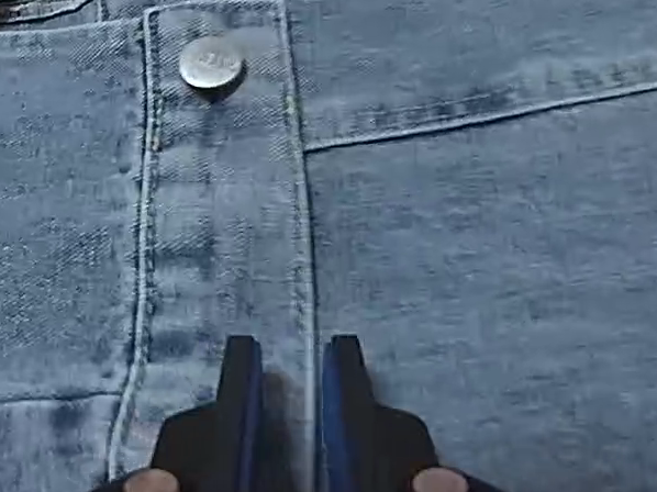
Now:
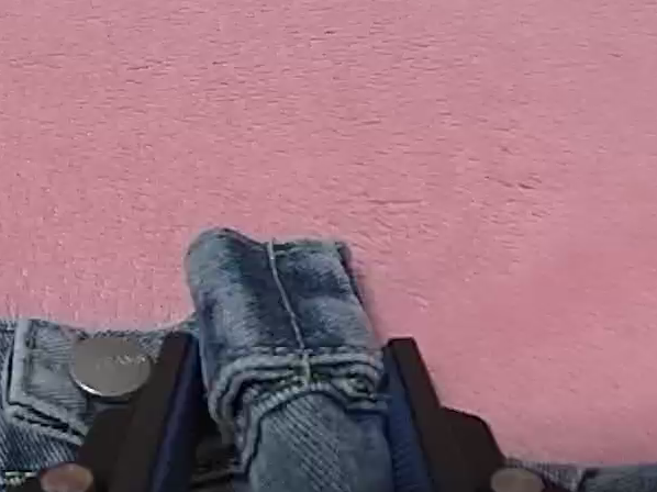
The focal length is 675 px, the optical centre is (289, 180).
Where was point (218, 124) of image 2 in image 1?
out of view
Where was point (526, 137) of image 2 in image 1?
out of view
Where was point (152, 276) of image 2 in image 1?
out of view
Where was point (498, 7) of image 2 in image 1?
out of view
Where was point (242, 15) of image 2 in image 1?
out of view
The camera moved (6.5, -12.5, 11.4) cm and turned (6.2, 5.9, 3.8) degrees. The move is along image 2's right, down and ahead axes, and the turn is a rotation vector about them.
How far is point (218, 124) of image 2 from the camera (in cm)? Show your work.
Match in image 1: out of view, so can't triangulate
Depth by eye ≈ 16.2 cm
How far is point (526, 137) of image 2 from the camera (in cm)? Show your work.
Match in image 1: out of view, so can't triangulate
Depth by eye ≈ 15.5 cm
